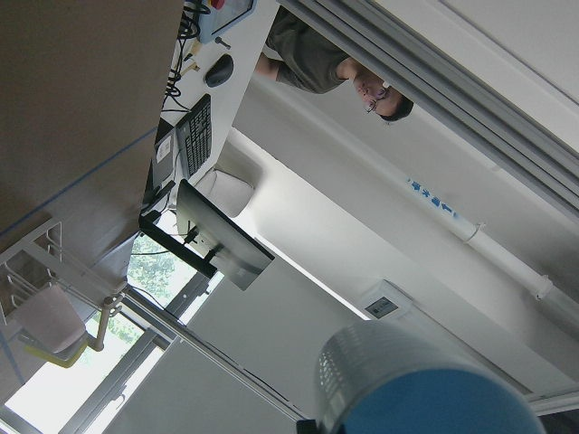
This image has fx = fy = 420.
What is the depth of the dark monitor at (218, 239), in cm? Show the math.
True span ≈ 31.1 cm
Endpoints: (176, 203), (258, 274)
Span in pixels = sqrt((258 - 176)^2 + (274 - 203)^2) = 108 px
Distance from the camera = focal length * true span / span in pixels = 420 * 31.1 / 108 = 120.9 cm
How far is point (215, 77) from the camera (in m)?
1.151
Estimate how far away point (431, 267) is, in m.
2.473
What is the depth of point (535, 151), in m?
0.495
